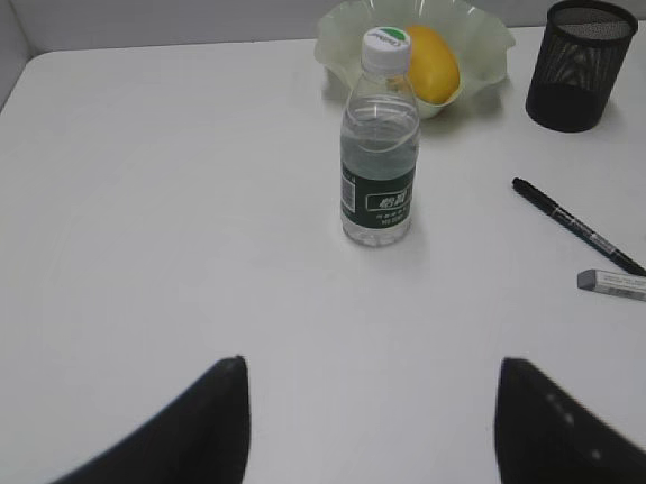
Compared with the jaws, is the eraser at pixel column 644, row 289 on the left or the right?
right
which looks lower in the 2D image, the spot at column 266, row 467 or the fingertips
the spot at column 266, row 467
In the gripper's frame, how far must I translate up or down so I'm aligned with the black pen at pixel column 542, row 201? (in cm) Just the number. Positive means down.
6.1
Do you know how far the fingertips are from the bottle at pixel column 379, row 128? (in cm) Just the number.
28.3
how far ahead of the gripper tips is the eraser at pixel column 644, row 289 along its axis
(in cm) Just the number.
28.9
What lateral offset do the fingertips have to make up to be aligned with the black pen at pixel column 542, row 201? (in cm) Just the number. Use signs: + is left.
-15.8
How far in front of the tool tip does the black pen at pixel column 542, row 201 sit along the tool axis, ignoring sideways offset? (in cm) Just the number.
37.6
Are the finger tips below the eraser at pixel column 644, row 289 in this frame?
yes
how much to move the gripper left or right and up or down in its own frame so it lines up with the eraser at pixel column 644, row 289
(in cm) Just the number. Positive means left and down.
-21.4, 10.6
